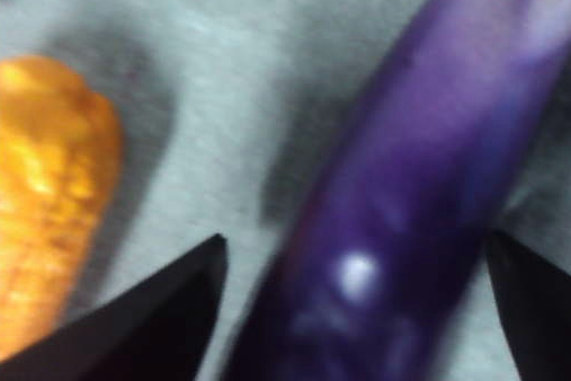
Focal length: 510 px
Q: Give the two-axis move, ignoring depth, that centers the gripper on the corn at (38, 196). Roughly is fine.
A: 3 in to the left and 1 in up.
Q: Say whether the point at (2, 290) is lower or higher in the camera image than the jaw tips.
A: Lower.
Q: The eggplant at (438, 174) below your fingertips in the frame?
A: No.
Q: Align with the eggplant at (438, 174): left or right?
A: Right.
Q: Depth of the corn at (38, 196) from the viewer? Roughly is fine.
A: 5 in.
